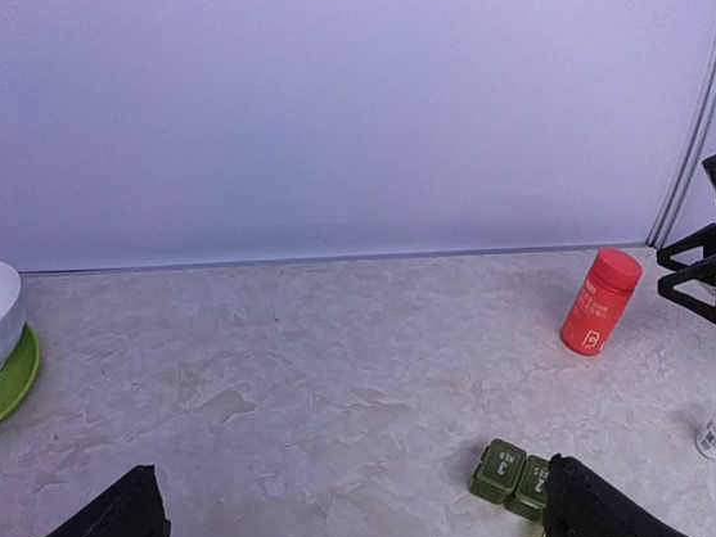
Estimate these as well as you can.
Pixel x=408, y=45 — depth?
17.8 inches
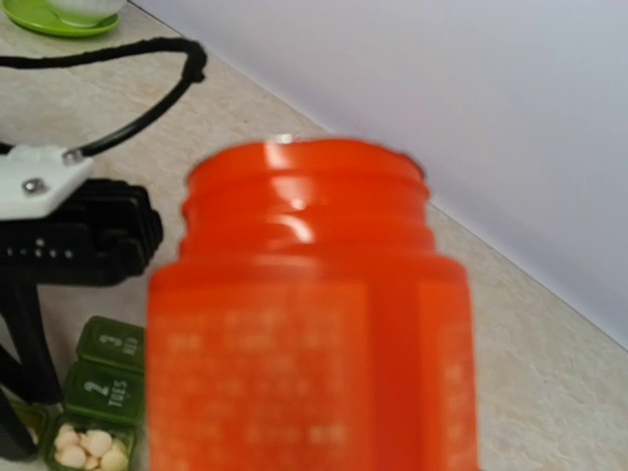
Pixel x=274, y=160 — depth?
2.6 inches
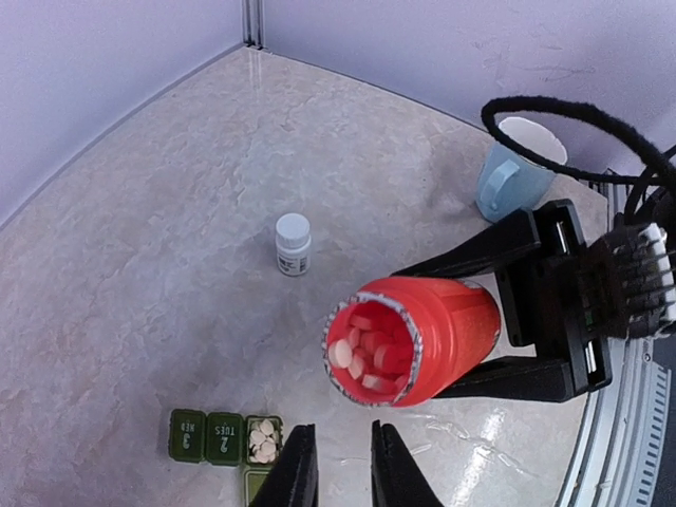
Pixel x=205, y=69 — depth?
22.9 inches
